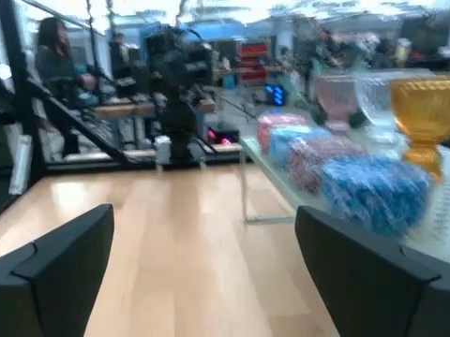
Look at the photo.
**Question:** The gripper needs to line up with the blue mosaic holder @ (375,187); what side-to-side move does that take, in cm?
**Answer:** right by 10.2 cm

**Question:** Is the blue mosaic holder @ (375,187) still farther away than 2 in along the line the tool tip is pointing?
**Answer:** yes

